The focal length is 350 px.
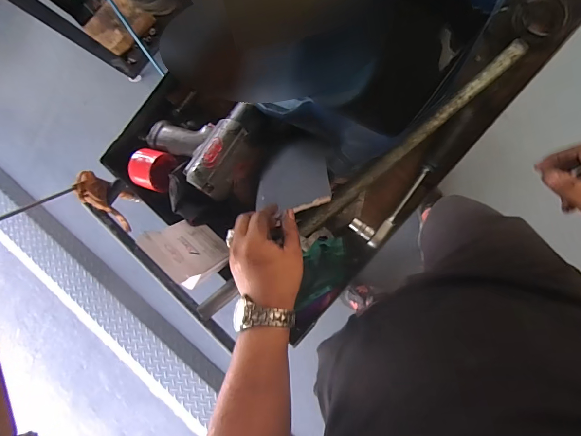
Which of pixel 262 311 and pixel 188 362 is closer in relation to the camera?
pixel 262 311

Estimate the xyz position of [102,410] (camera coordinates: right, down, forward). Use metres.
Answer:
(-0.839, 0.861, 1.563)

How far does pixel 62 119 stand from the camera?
160.3cm

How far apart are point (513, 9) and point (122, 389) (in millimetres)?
1832

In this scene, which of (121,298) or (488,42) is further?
(121,298)

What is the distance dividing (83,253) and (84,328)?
0.340 meters

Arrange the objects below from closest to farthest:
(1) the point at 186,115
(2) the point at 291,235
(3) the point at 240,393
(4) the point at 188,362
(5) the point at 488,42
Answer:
(3) the point at 240,393
(2) the point at 291,235
(5) the point at 488,42
(1) the point at 186,115
(4) the point at 188,362

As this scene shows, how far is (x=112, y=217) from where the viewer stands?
63.6 cm

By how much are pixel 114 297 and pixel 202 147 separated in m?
1.281

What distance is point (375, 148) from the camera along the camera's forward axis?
1.538 ft

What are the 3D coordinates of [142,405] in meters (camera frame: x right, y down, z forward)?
(-0.653, 0.827, 1.549)

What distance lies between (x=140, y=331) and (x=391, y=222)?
1.346m

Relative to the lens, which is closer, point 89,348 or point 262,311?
point 262,311

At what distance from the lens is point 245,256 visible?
0.399m

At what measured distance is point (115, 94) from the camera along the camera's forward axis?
1491mm

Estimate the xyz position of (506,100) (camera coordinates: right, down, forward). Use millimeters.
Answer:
(309, -168, 502)

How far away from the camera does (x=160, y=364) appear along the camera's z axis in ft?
4.836

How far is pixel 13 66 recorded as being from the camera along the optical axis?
5.137 ft

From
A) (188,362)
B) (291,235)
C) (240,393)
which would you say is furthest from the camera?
(188,362)

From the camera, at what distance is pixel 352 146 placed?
1.578 feet

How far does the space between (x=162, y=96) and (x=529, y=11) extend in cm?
58.2

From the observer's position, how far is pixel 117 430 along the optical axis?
5.031ft

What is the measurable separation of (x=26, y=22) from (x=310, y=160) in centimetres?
168.2
